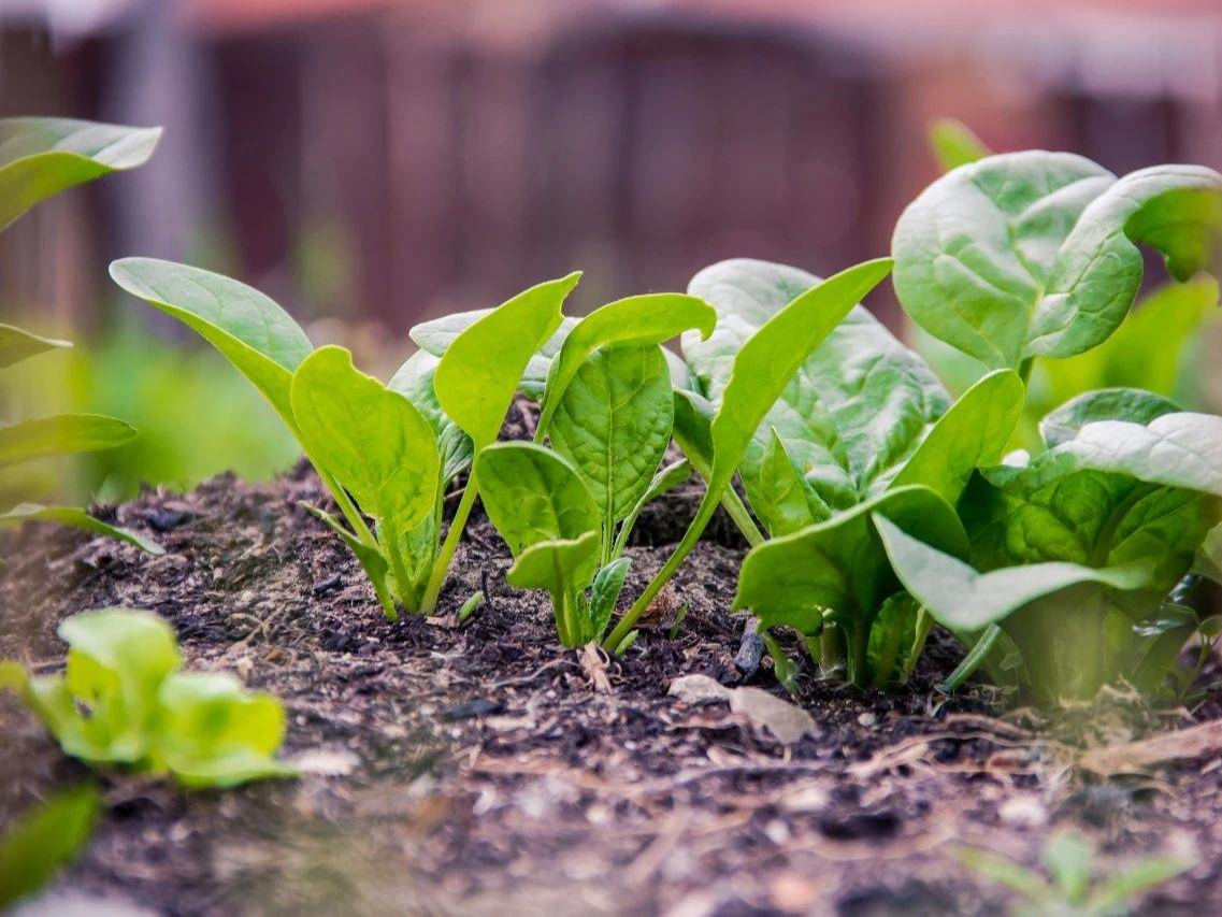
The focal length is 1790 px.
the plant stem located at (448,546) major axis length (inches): 1.6
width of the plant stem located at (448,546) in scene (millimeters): 4
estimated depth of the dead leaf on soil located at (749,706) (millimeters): 452
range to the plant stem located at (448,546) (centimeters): 48.9
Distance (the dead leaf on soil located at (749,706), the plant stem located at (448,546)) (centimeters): 9.6
